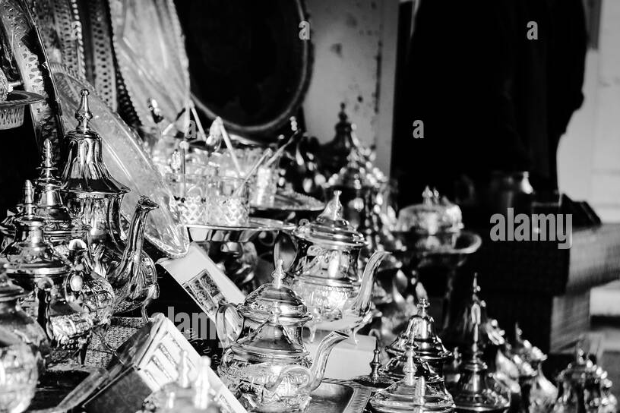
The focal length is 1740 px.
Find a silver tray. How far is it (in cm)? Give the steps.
Position in the image: (122, 160)
Edge pixels: (53, 63), (185, 253)
Size in the image = √((185 - 53)² + (253 - 63)²) = 231 px
True size ≈ 32.1 cm
Distance from the camera = focal length × true size / size in the image = 1740 × 32.1 / 231 = 241.8 cm
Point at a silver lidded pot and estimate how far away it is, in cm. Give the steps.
Position in the image: (106, 217)
Edge pixels: (83, 89), (144, 316)
Size in the image = √((144 - 83)² + (316 - 89)²) = 235 px
True size ≈ 29.9 cm
Distance from the camera = focal length × true size / size in the image = 1740 × 29.9 / 235 = 221.4 cm
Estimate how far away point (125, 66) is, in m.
2.84
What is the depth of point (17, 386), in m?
1.64
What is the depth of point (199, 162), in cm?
268.6
